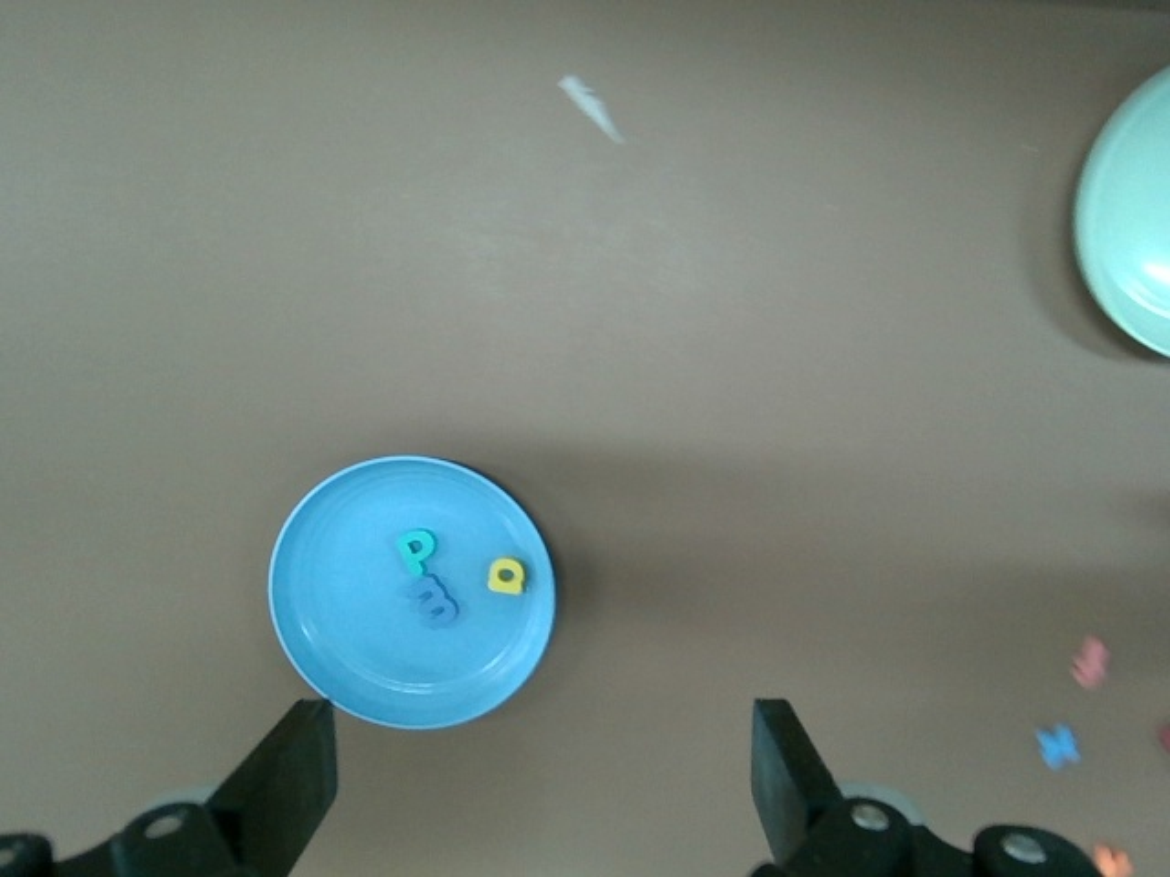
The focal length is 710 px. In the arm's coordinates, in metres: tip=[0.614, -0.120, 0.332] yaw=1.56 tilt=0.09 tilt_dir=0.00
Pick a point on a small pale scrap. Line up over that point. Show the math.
Small pale scrap: at (593, 103)
Spot straight below the gripper: (575, 446)
Gap right in the image ~ 0.016 m
Gap up in the image ~ 0.230 m
Image right, in the arm's axes = (cos(yaw), sin(yaw)) = (cos(1.56), sin(1.56)) = (0.011, 1.000)
Image up, in the arm's axes = (-sin(yaw), cos(yaw)) = (-1.000, 0.011)
Move = gap right * image right + gap up * image up = 0.016 * (0.011, 1.000) + 0.230 * (-1.000, 0.011) = (-0.230, 0.019) m
Goal = tip + move = (0.614, -0.120) + (-0.230, 0.019) = (0.384, -0.101) m
Length of the move = sqrt((-0.230)**2 + 0.019**2) = 0.231 m
Lined up to begin with (within 0.02 m)? 0.231 >= 0.02, so no
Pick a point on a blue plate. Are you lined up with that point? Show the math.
Blue plate: at (328, 622)
Spot straight below the gripper: (575, 446)
Gap right in the image ~ -0.181 m
Gap up in the image ~ -0.123 m
Image right, in the arm's axes = (cos(yaw), sin(yaw)) = (cos(1.56), sin(1.56)) = (0.011, 1.000)
Image up, in the arm's axes = (-sin(yaw), cos(yaw)) = (-1.000, 0.011)
Move = gap right * image right + gap up * image up = -0.181 * (0.011, 1.000) + (-0.123) * (-1.000, 0.011) = (0.121, -0.182) m
Goal = tip + move = (0.614, -0.120) + (0.121, -0.182) = (0.735, -0.302) m
Length of the move = sqrt(0.121**2 + (-0.182)**2) = 0.219 m
Lined up (within 0.02 m)? 0.219 >= 0.02, so no
